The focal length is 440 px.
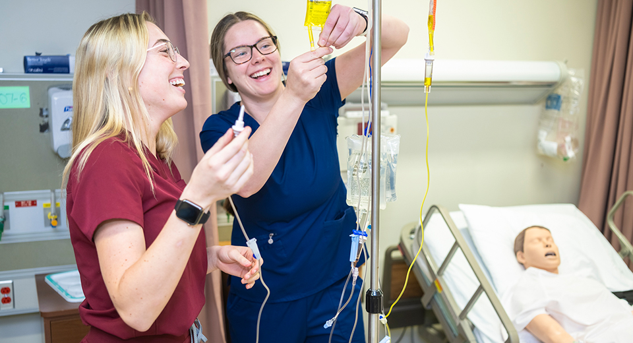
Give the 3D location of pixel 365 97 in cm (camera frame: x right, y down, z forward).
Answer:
(27, -41, 246)

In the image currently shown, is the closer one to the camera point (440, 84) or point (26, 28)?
point (26, 28)

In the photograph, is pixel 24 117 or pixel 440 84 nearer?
pixel 24 117

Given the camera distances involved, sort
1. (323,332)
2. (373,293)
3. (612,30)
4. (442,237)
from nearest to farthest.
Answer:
(373,293) → (323,332) → (442,237) → (612,30)

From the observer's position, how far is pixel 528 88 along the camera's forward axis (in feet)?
9.23

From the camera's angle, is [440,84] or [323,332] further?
[440,84]

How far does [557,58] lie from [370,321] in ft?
9.29

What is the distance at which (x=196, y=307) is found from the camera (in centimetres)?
103

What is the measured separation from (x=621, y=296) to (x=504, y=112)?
129 centimetres

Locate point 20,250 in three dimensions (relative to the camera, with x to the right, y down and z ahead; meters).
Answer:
(-1.37, 0.36, 2.04)

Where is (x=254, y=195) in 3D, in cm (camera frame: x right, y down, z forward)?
(-19, 8, 138)

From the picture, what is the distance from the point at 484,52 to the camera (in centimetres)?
286

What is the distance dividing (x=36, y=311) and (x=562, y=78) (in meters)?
3.22

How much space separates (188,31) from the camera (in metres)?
1.80

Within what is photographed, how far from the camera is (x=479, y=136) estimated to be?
2.97 metres

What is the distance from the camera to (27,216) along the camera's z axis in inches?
80.5

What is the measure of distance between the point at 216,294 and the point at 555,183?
8.48ft

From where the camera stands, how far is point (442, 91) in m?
2.68

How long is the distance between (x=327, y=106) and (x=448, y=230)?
140 cm

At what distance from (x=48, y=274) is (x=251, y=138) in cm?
155

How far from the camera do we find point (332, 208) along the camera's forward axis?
1.50m

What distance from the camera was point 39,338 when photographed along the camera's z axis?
221cm

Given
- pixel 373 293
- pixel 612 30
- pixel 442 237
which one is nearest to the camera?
pixel 373 293
